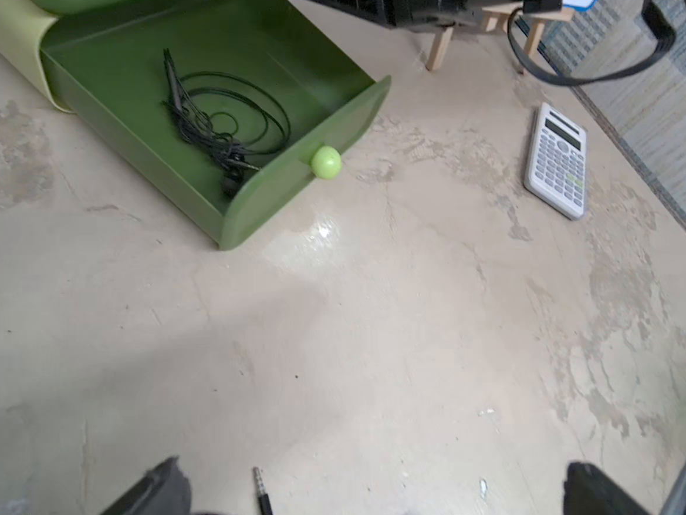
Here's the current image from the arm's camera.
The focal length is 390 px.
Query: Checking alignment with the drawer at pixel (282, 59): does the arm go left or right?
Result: Left.
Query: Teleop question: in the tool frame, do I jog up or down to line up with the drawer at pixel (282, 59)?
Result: Up.
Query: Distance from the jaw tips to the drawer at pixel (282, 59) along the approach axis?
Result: 36.0 centimeters.
